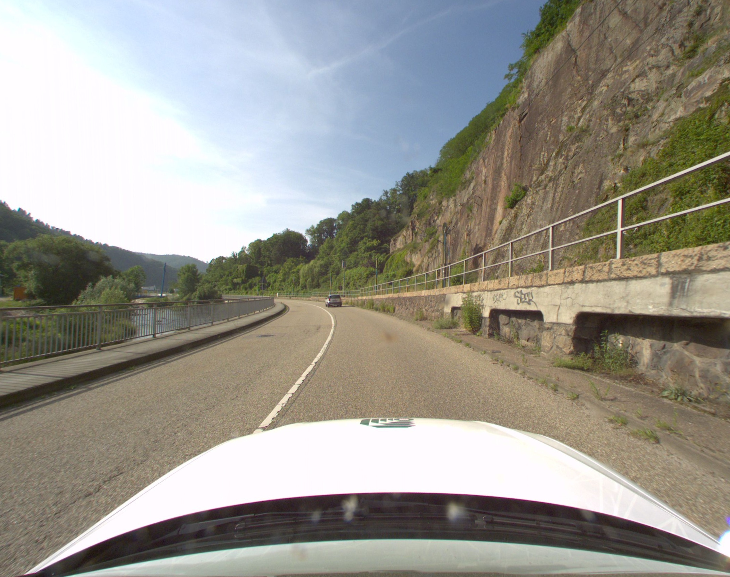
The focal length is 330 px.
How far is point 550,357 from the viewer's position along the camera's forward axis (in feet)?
21.0

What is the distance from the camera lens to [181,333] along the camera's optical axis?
1312cm

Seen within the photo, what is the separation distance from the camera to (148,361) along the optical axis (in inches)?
343

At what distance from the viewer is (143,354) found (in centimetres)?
889

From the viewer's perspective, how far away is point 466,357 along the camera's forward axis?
763 centimetres

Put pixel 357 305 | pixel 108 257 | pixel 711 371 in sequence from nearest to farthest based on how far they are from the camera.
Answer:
pixel 711 371, pixel 357 305, pixel 108 257

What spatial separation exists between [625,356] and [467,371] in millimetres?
2661

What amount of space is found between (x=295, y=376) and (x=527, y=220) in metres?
23.9

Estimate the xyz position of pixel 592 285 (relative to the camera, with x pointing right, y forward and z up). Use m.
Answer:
(4.06, 5.59, 0.06)

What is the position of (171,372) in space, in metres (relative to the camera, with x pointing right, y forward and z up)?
(-4.21, 7.38, -1.82)

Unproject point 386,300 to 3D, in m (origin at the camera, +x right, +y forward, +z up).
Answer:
(1.94, 27.89, -1.04)

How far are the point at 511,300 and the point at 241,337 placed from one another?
10.2 m

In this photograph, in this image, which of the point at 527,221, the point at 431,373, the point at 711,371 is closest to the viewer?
the point at 711,371

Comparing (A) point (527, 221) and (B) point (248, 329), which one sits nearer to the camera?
(B) point (248, 329)

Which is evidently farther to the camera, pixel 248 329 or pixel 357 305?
pixel 357 305

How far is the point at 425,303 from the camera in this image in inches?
711

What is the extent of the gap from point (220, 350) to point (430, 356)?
658 centimetres

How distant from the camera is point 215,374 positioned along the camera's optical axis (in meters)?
6.97

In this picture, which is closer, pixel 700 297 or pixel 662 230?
pixel 700 297

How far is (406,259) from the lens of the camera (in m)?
66.1

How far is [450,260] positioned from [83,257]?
79451 mm

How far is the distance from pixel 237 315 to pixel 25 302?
244 ft

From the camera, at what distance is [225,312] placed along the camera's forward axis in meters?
18.5
